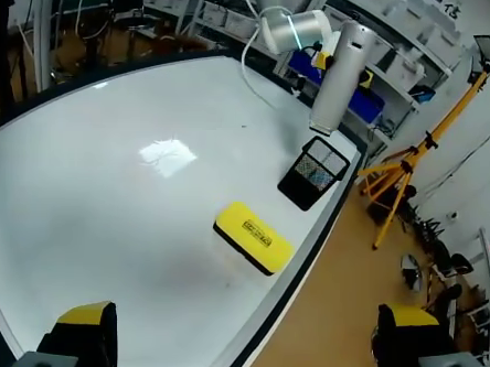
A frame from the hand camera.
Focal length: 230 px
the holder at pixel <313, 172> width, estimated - 2.8 in
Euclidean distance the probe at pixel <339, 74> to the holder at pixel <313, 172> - 6.4 in
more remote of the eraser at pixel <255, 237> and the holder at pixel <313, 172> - the holder
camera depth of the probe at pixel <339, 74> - 10.6 in
